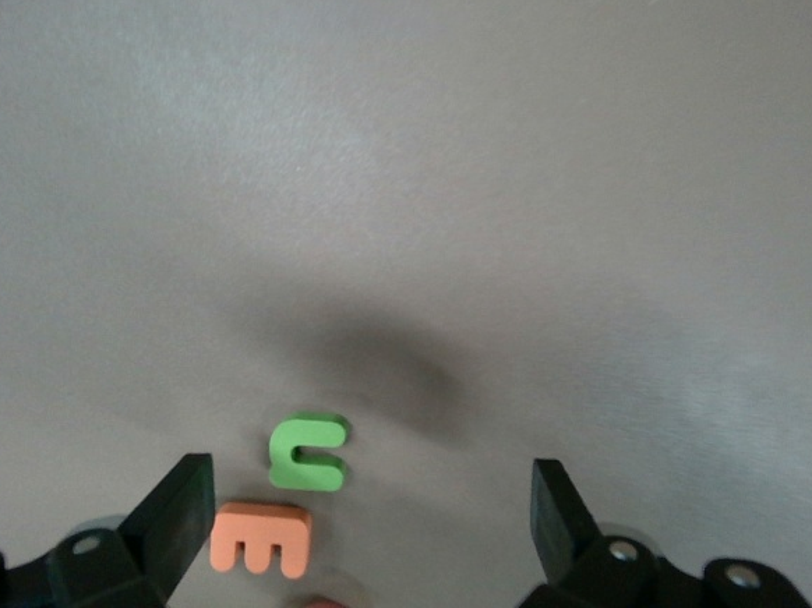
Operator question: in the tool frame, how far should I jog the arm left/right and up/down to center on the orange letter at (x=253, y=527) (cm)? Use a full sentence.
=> In gripper coordinates, pointing the fingers straight at the orange letter at (x=253, y=527) calls for a shift of 4.1 centimeters left and 2.1 centimeters down.
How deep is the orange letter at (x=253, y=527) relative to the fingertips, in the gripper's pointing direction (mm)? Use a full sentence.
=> In the pointing direction, the distance still to close between the jaws and the orange letter at (x=253, y=527) is 12 millimeters.
